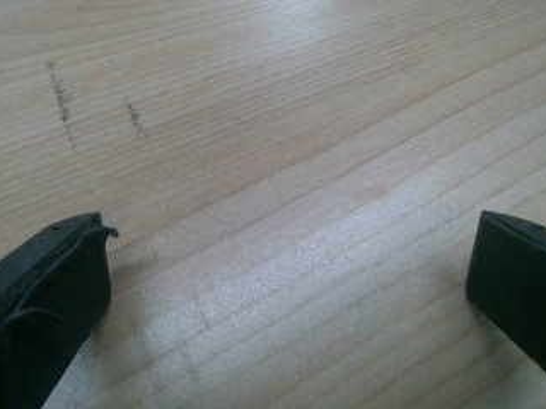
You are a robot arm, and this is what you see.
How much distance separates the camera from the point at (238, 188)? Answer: It's roughly 11.1cm from the lens.
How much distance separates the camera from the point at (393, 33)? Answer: It's roughly 14.5cm from the lens.
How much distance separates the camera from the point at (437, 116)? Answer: It's roughly 12.8cm from the lens.
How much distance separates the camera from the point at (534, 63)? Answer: It's roughly 14.1cm from the lens.
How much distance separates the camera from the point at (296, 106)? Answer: It's roughly 12.6cm from the lens.
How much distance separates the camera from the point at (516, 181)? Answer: It's roughly 11.8cm from the lens.
